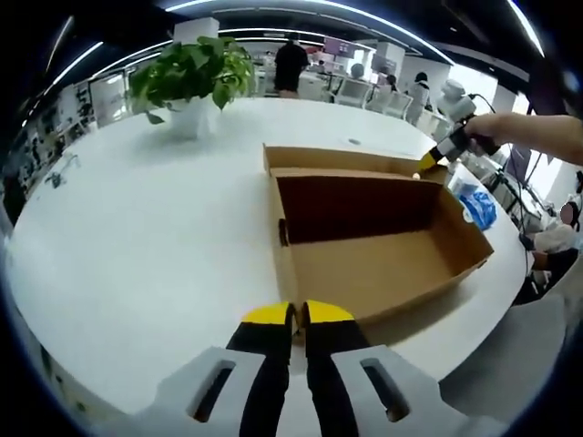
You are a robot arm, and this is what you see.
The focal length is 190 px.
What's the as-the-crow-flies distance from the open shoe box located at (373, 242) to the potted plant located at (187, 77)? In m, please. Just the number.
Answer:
0.494
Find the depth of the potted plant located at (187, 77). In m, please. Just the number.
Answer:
0.290
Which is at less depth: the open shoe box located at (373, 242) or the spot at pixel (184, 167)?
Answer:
open shoe box located at (373, 242)
